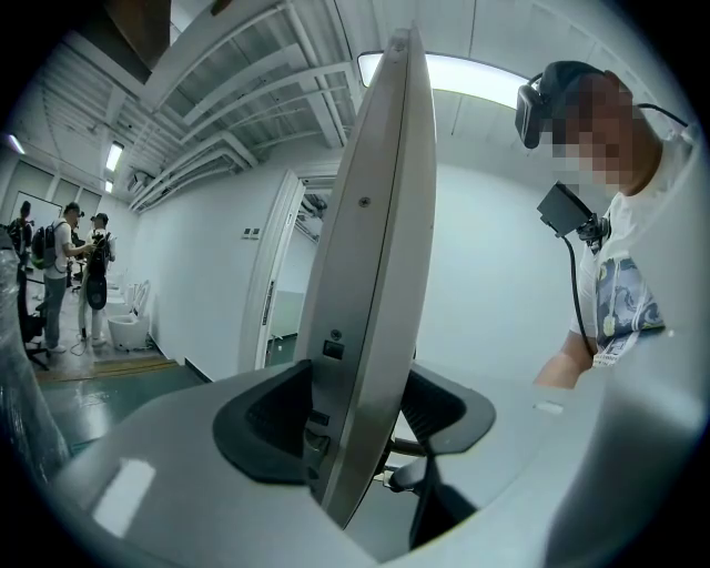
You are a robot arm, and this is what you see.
Operator: So is the spot at pixel (371,156) further from the camera than 5cm, would you say? True or false?
Robot: True.
Operator: As seen in the photo, which lies farther from the camera: the spot at pixel (237,173) or the spot at pixel (242,292)? Reply in plain English.
Robot: Looks like the spot at pixel (237,173).
Operator: Give me the range from the camera to the spot at pixel (493,201). Reply in plain English.
Robot: Depth: 92.1cm.
Operator: How far away from the viewer does the spot at pixel (285,169) sit? Reply in plain English.
Robot: I'd estimate 155.6cm.
Operator: What is the depth value of the spot at pixel (427,336)? Reply in plain English.
Robot: The spot at pixel (427,336) sits about 84.4cm away.
Operator: Are the camera and the spot at pixel (371,297) separated by more than 5.1cm? True or false?
Robot: True.
Operator: If you measured straight from the spot at pixel (242,292) to the spot at pixel (427,336) with a ruler, what would you get? Reply in plain English.
Robot: I get 162.7cm.
